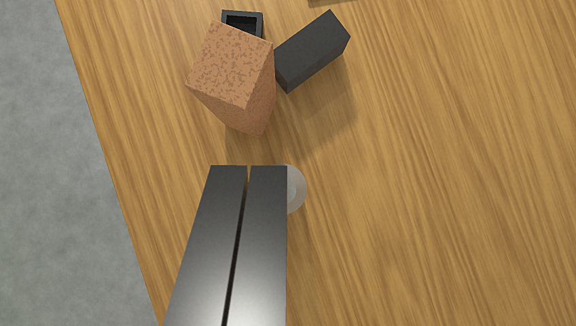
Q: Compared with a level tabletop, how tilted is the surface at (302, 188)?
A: About 61°.
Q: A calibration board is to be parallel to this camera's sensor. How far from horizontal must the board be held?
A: About 3°.
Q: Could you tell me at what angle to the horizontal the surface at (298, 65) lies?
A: About 0°.
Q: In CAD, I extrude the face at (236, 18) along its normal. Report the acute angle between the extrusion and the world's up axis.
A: About 88°.
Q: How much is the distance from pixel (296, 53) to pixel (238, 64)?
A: About 18 cm.
